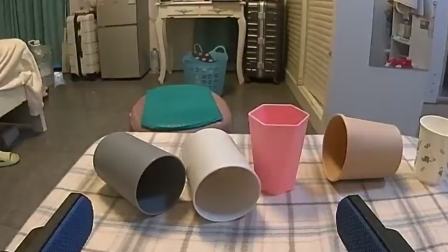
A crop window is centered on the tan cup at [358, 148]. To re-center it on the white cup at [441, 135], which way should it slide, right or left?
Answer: right
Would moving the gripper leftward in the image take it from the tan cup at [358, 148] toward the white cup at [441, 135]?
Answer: no
